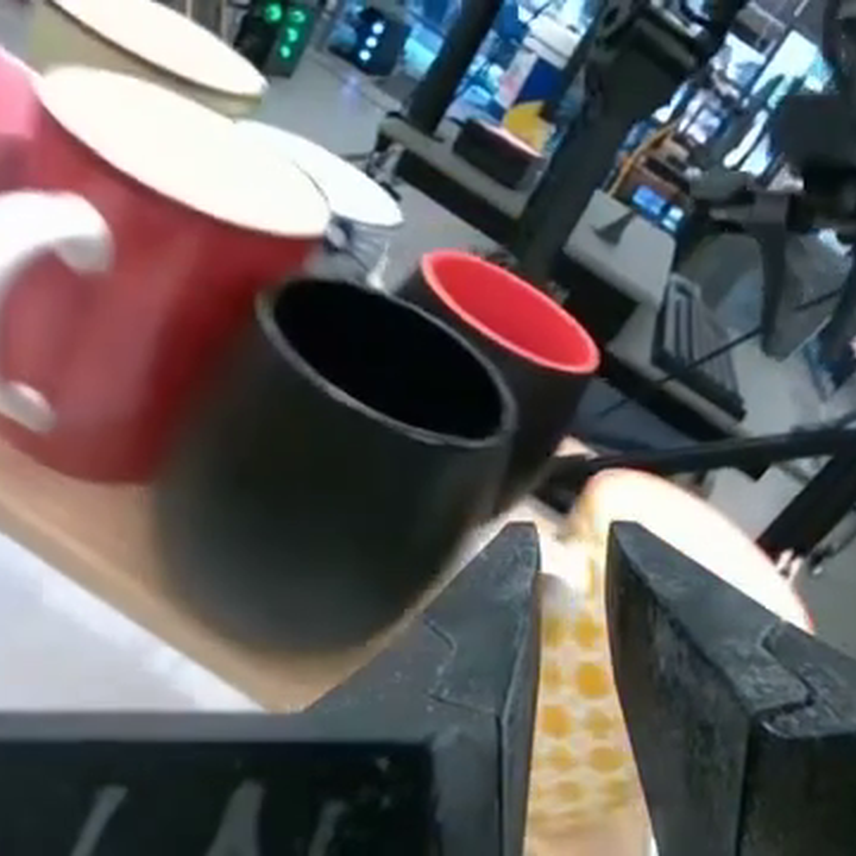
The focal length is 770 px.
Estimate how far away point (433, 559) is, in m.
0.232
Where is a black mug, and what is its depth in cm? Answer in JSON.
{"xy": [334, 474], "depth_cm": 21.1}
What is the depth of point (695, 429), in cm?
109.3
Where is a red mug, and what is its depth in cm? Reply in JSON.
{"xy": [105, 269], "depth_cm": 22.9}
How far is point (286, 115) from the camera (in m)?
4.221
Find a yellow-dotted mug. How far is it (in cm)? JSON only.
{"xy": [581, 750], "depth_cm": 22.9}
